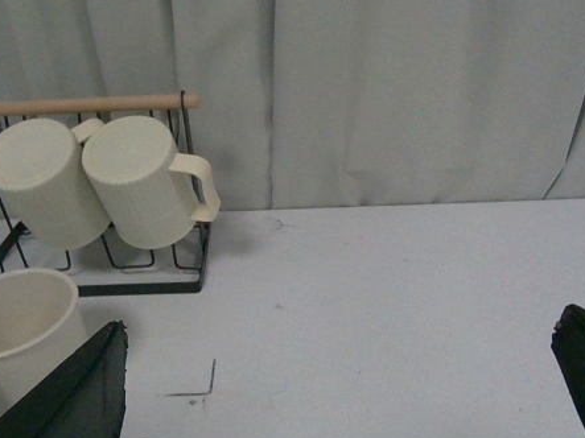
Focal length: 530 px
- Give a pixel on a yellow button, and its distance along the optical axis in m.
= no yellow button visible
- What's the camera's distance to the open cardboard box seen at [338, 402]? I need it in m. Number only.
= not in the image
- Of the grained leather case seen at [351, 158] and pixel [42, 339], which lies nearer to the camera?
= not in this picture
- distance pixel [425, 388] and the cup seen at [0, 334]
I need it in m. Number only.
= 0.335
